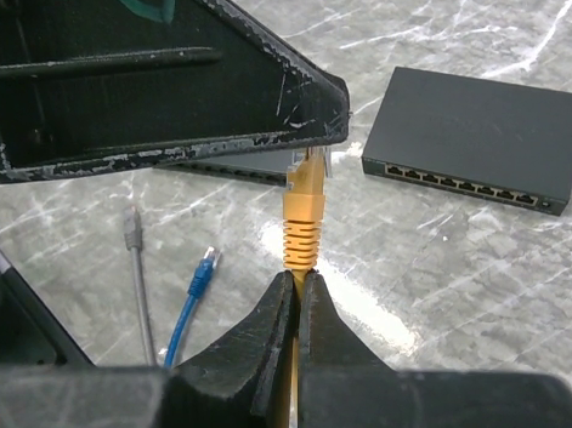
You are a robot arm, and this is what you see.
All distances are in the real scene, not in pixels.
point-to-point distance the spot at 420,378–the spot at 77,29 = 11cm.
the spot at 135,70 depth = 12cm.
Euclidean the spot at 481,21–the spot at 28,406 = 51cm.
